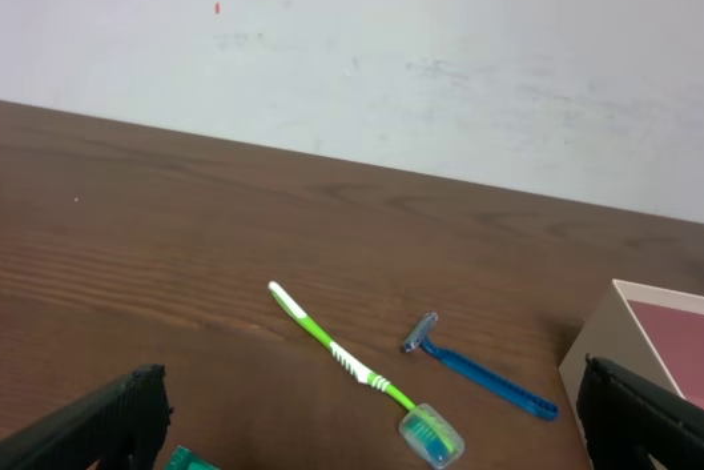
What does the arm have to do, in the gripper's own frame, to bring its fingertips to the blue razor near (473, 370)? 80 mm to the right, 163 mm down, 172 mm forward
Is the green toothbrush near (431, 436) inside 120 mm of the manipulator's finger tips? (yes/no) no
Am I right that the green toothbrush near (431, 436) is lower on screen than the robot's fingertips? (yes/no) yes
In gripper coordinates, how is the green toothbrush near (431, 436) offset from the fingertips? 40 mm to the right, 153 mm down, 108 mm forward
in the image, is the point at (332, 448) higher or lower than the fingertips lower
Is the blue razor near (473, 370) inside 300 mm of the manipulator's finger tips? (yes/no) yes
